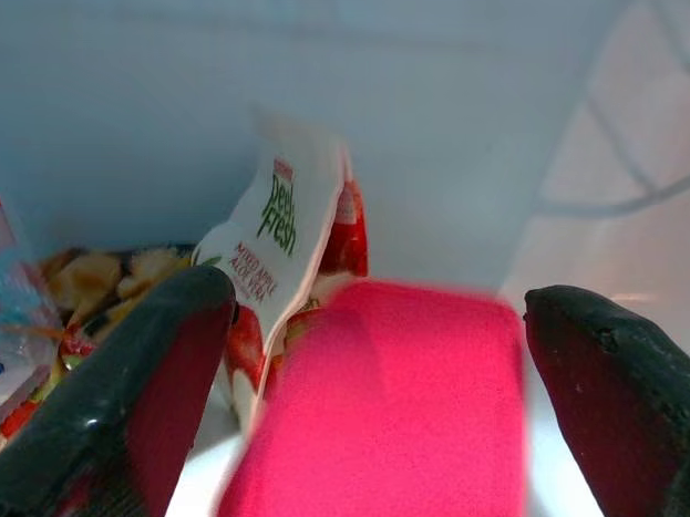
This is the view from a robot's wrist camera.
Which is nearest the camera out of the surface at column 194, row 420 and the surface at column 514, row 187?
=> the surface at column 194, row 420
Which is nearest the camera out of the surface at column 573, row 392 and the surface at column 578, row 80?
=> the surface at column 573, row 392
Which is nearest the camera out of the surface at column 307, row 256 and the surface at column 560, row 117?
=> the surface at column 307, row 256
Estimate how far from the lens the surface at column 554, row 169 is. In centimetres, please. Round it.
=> around 22 centimeters
